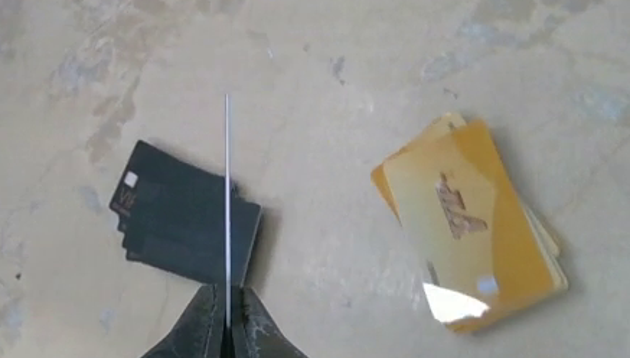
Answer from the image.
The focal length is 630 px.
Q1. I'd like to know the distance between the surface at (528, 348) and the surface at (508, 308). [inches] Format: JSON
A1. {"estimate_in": 0.9}

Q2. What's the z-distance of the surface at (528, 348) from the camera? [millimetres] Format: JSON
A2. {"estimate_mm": 287}

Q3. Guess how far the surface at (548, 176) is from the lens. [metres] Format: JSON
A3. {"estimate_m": 0.301}

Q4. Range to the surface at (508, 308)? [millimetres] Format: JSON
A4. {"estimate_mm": 283}

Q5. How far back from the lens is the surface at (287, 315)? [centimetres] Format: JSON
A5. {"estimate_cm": 35.1}

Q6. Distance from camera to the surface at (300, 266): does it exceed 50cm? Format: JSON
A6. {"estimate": false}

